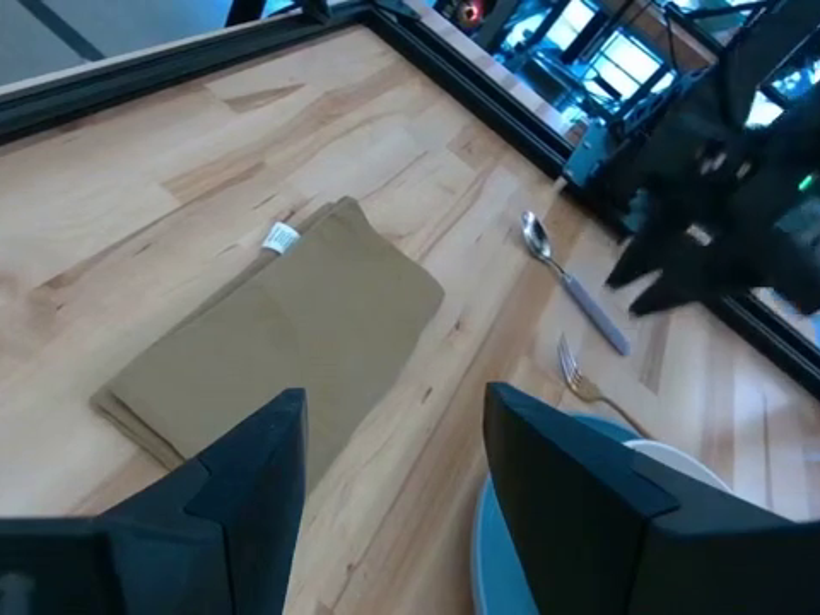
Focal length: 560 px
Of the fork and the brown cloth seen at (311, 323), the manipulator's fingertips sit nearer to the brown cloth.
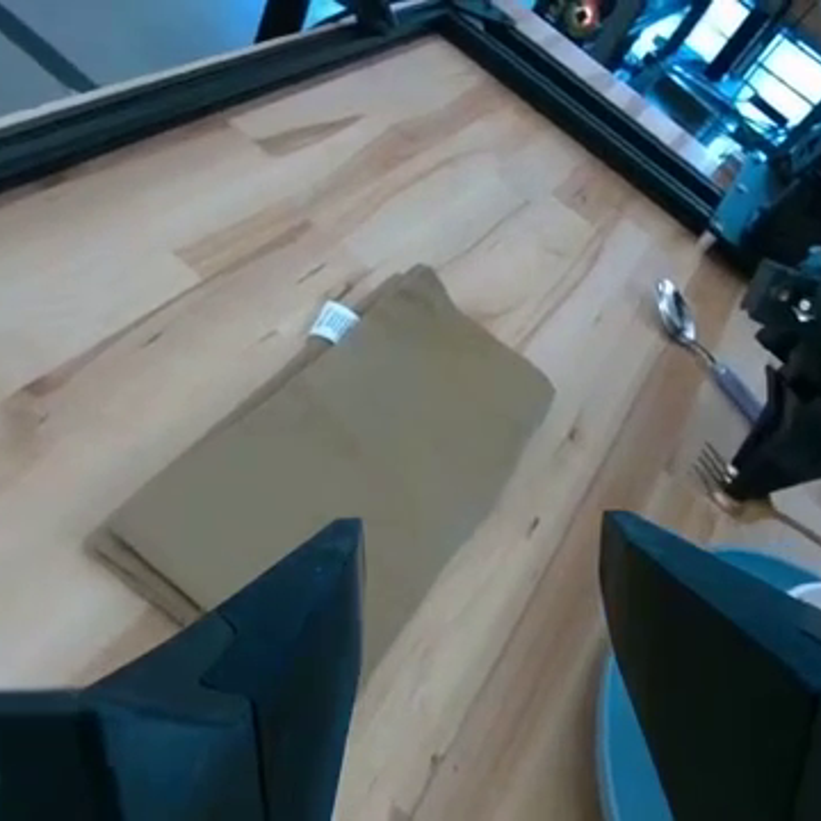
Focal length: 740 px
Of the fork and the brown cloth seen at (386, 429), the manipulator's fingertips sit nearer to the brown cloth.
